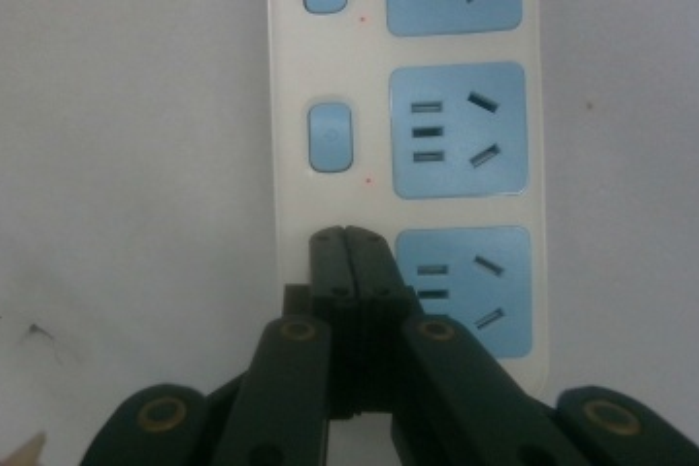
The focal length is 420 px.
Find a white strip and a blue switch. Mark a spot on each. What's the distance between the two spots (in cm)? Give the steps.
White strip: at (292, 146), depth ≈ 11.1 cm
Blue switch: at (329, 136), depth ≈ 10.9 cm
Offset in the image plane ≈ 1.0 cm
Depth offset = 11.1 − 10.9 = 0.2 cm
Total distance = √(offset in the image plane² + depth offset²) = √(1.0² + 0.2²) = 1.0 cm
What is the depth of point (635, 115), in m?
0.134
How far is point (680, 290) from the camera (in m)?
0.135
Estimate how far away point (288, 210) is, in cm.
11.1
